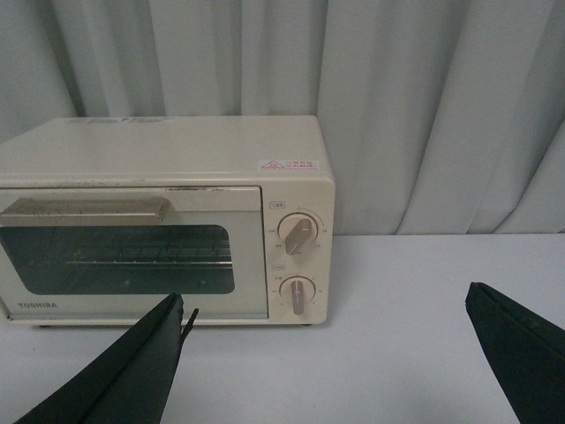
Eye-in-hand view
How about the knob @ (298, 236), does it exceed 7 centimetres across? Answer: No
